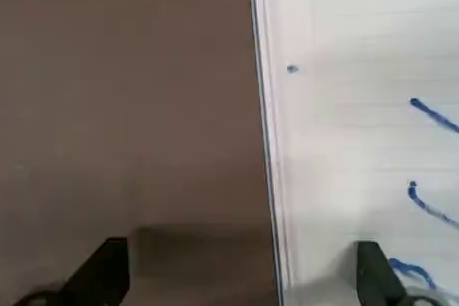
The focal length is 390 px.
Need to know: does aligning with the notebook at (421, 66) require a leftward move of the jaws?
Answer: No
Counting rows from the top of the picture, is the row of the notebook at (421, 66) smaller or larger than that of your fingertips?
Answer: Smaller
